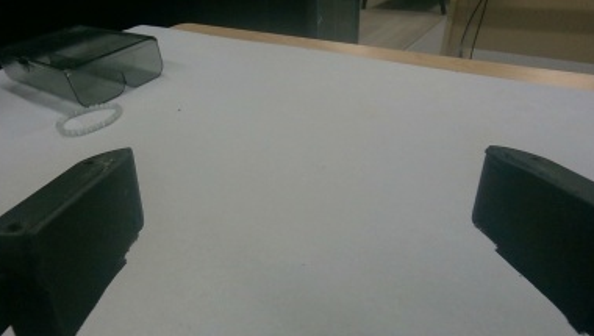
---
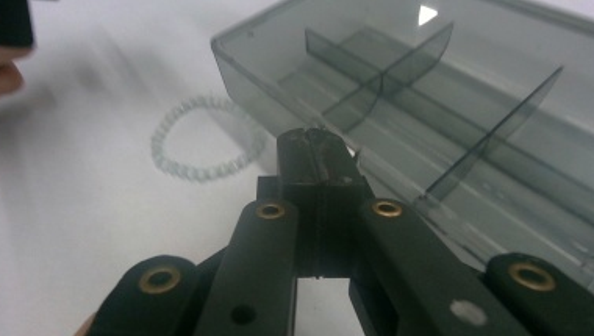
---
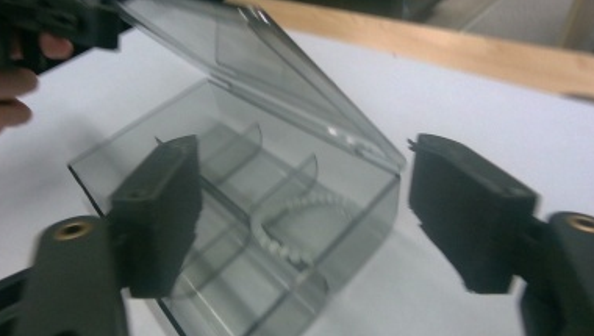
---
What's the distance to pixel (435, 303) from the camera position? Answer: approximately 17.2 cm
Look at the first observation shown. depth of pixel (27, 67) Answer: approximately 39.4 cm
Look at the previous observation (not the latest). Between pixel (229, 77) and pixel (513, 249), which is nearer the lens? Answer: pixel (513, 249)
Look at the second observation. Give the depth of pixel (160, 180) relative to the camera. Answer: approximately 18.1 cm
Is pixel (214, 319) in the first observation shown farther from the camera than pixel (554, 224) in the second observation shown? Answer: yes
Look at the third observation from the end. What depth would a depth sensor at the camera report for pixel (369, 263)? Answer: approximately 19.5 cm
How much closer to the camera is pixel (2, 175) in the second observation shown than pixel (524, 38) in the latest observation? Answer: 130.8 cm
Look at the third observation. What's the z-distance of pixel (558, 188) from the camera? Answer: approximately 20.5 cm
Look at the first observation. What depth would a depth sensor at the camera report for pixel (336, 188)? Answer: approximately 24.8 cm
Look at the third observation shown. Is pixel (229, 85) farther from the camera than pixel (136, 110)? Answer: no
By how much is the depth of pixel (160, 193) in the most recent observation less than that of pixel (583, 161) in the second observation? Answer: 9.5 cm
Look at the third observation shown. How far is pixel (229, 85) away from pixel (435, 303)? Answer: approximately 19.9 cm
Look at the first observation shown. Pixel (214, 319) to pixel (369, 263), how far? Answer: approximately 8.9 cm
